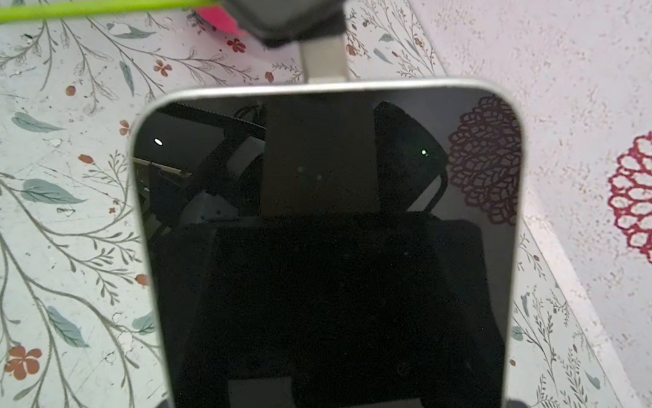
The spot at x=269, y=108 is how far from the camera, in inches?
Somewhere near 3.1 in.

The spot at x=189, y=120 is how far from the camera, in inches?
Somewhere near 3.1 in.

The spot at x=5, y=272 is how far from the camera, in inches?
Somewhere near 9.0 in.

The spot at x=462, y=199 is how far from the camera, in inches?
Somewhere near 3.3 in.

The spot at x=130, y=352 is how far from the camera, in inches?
Somewhere near 9.5 in.

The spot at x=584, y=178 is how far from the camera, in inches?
Somewhere near 20.1 in.

